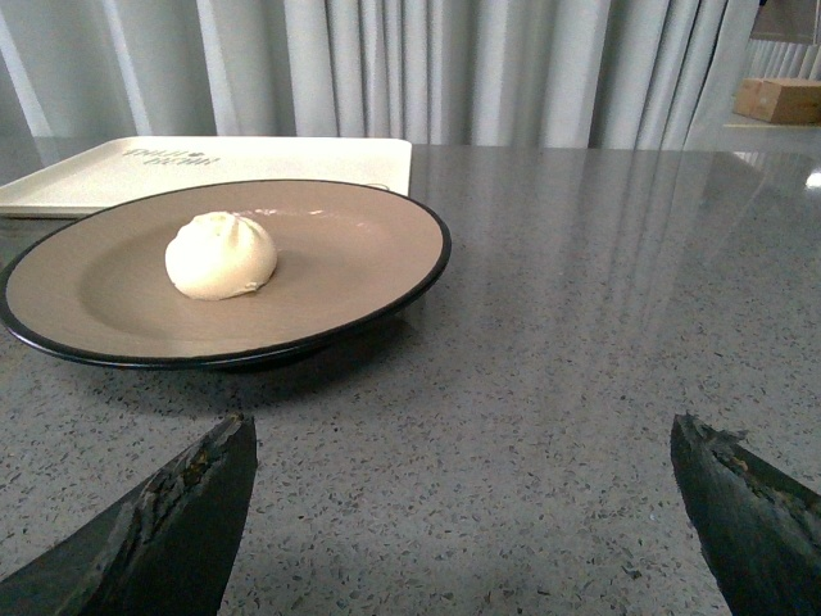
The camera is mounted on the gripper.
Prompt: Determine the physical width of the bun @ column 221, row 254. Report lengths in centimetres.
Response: Just about 5.6cm.

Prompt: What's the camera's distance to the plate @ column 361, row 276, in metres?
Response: About 0.293m.

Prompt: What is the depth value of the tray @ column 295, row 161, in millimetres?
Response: It's roughly 583mm from the lens.

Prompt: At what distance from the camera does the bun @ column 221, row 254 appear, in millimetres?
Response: It's about 261mm away.

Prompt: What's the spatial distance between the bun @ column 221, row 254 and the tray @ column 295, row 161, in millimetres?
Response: My estimate is 355mm.

